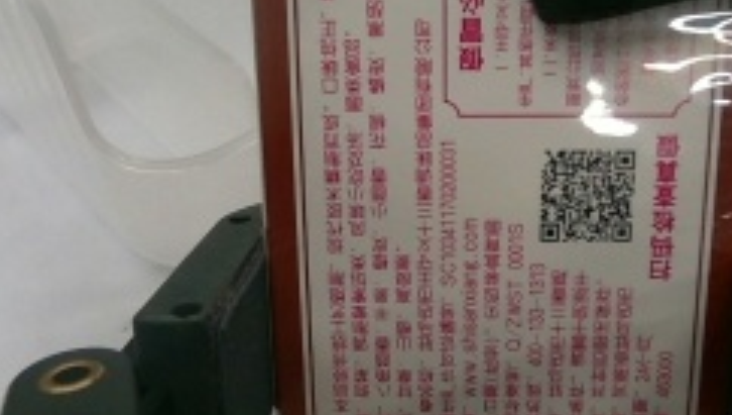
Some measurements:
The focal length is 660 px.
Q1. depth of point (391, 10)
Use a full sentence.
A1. The camera depth at point (391, 10) is 7.2 centimeters.

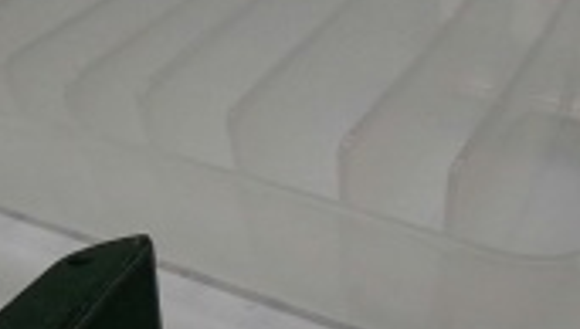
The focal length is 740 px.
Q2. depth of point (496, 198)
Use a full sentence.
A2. The camera depth at point (496, 198) is 19.7 centimeters.

